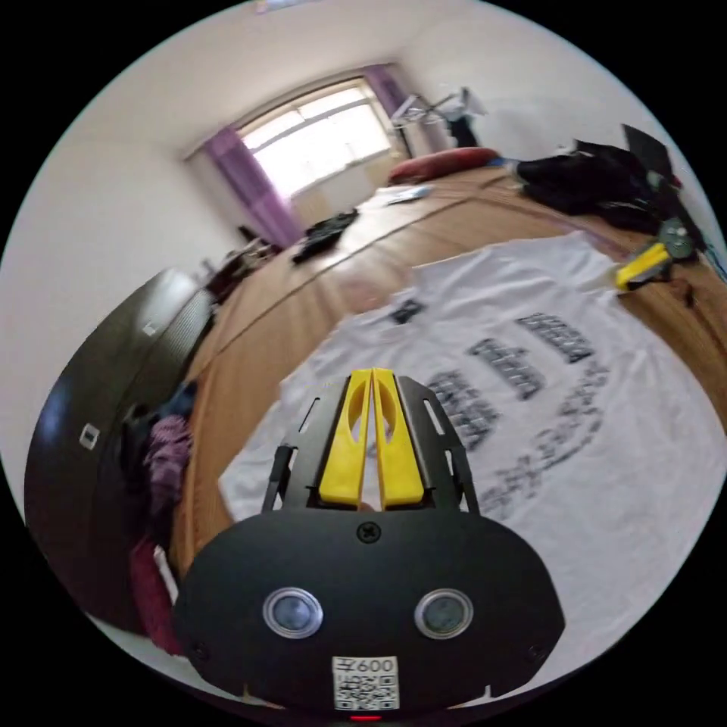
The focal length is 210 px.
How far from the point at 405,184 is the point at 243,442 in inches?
77.71

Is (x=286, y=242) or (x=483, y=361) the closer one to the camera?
(x=483, y=361)

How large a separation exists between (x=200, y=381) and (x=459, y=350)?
1.187m

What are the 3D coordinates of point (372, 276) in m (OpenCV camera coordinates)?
(0.013, -0.306, 0.654)

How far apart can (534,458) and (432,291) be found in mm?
407

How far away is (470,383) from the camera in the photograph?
32.2cm

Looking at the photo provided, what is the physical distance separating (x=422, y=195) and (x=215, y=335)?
164.4 centimetres

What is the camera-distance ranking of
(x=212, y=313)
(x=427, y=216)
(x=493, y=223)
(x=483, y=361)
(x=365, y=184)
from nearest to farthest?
1. (x=483, y=361)
2. (x=493, y=223)
3. (x=427, y=216)
4. (x=212, y=313)
5. (x=365, y=184)

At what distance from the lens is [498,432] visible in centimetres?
26.1

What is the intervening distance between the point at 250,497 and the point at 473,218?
1.095 meters

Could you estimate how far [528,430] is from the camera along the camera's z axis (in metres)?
0.241

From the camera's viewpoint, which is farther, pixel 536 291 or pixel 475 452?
pixel 536 291

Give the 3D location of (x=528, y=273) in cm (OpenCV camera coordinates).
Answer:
(37.3, -22.9, 38.5)

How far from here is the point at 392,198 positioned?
4.084ft

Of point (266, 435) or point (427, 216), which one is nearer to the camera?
point (266, 435)

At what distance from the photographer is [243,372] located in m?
0.696

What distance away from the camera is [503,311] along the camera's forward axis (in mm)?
366

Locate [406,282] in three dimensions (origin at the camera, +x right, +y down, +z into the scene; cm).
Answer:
(10.3, -24.0, 54.7)

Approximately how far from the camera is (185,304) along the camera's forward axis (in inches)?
63.09

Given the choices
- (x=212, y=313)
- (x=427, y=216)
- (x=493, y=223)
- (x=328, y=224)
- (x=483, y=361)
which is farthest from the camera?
(x=212, y=313)

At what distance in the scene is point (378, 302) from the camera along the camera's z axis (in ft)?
1.821

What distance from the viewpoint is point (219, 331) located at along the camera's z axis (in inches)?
50.66

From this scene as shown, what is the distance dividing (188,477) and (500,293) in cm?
105.1
